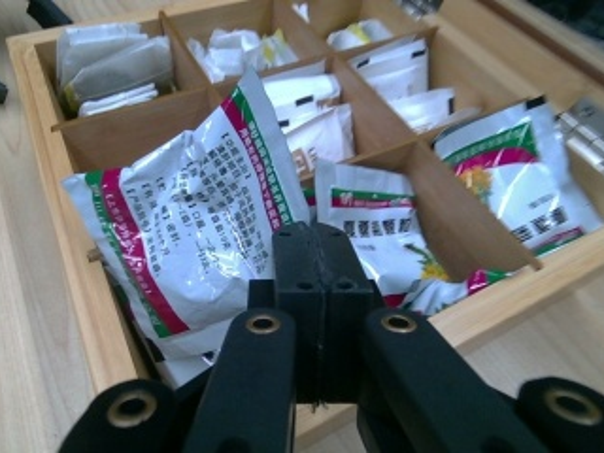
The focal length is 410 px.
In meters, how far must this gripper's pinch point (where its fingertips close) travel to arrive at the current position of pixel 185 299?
0.039

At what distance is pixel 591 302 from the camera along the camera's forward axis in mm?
233

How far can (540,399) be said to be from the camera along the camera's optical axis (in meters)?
0.058

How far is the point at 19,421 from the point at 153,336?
0.334 ft

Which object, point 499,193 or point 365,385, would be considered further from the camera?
point 499,193

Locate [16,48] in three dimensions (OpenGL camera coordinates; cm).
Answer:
(-14.3, 9.0, -19.4)

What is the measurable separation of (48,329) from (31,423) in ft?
0.140

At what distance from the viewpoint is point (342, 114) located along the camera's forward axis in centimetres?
21.4

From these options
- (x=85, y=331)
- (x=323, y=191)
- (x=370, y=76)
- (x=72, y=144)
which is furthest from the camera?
(x=370, y=76)

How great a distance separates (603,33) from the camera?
1.685 m

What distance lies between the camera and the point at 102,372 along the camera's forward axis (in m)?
0.114

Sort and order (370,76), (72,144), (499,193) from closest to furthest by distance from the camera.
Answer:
(72,144), (499,193), (370,76)

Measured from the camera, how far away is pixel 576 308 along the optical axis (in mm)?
230

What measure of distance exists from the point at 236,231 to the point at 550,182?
0.491 feet

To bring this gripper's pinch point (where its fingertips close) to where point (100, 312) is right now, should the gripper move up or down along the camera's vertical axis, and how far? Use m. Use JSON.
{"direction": "down", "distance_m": 0.019}

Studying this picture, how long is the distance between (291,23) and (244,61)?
39mm

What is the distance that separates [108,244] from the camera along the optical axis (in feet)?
0.431

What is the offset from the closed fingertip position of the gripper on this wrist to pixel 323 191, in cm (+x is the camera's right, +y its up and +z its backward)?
(0.7, 2.1, -3.5)

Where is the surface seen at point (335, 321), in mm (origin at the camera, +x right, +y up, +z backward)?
(6, -18, -79)

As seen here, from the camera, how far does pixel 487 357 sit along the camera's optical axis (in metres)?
0.209

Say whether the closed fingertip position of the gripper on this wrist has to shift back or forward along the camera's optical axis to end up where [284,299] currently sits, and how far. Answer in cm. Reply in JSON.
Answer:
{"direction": "back", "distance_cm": 3.5}

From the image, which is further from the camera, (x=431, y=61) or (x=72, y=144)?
(x=431, y=61)

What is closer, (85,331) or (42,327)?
(85,331)

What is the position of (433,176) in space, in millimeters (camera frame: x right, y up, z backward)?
(56, 21, -180)

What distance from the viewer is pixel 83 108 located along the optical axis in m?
0.198

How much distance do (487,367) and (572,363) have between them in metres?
0.044

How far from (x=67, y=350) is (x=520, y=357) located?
22.2 cm
